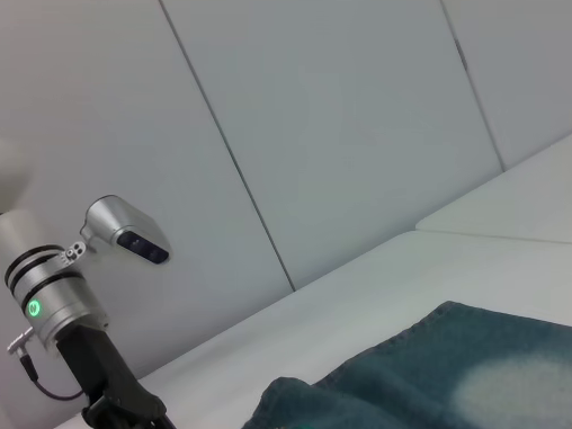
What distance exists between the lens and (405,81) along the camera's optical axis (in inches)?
39.88

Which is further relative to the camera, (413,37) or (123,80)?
(413,37)

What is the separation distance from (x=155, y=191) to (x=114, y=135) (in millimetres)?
90

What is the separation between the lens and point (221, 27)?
91.8 cm

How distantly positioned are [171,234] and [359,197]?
282mm

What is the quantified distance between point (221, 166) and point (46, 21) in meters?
0.280

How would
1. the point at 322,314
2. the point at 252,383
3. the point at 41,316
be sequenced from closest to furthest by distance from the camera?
the point at 41,316
the point at 252,383
the point at 322,314

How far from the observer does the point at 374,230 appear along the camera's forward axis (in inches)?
40.25

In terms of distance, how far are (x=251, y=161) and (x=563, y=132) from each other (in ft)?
1.750

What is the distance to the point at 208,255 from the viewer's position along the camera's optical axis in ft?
3.100

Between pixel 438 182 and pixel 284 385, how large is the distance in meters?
0.549

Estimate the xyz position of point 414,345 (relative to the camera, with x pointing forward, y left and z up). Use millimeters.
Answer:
(639, -121, -122)

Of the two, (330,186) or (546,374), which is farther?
(330,186)

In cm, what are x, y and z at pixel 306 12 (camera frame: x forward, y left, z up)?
(95.3, -2.9, 28.3)

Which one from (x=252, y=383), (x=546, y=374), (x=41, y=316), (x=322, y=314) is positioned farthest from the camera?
(x=322, y=314)

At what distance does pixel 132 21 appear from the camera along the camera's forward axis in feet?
2.890

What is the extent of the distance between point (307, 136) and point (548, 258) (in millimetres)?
394

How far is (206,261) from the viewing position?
94.5 centimetres

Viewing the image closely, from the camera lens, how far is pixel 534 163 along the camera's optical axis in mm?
1046

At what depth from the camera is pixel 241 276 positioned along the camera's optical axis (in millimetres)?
963

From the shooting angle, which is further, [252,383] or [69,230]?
[69,230]

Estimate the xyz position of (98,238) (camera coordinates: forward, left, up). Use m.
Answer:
(0.633, 0.172, -0.022)

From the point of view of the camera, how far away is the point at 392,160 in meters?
1.020
